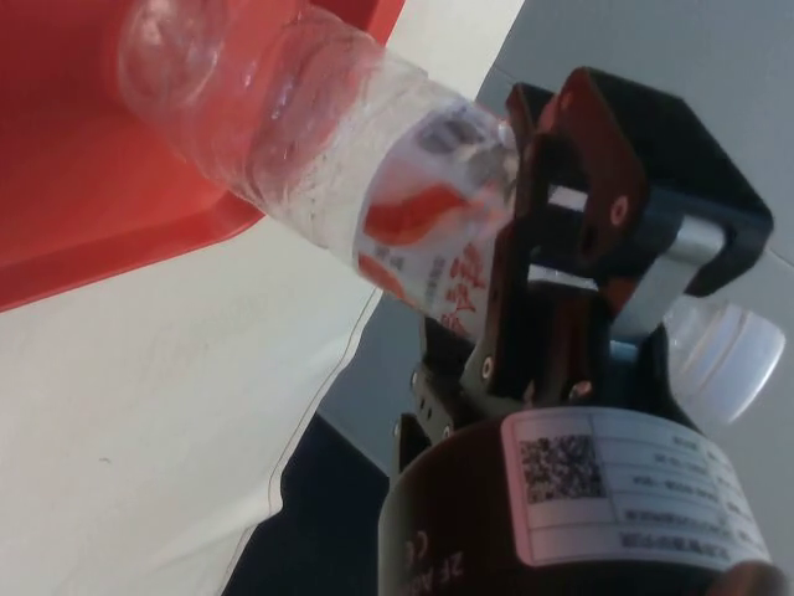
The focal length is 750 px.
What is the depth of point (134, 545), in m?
0.58
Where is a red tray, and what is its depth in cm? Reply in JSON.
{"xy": [101, 204], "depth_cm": 29.9}
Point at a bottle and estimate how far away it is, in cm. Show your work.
Location: (282, 99)
Opposite edges: (276, 218), (382, 48)
Size in the image = sqrt((382 - 276)**2 + (218 - 48)**2) = 200 px
True size ~ 6.7 cm
Distance = focal length * true size / size in the image = 750 * 6.7 / 200 = 25.1 cm
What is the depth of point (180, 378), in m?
0.46
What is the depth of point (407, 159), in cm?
22.8
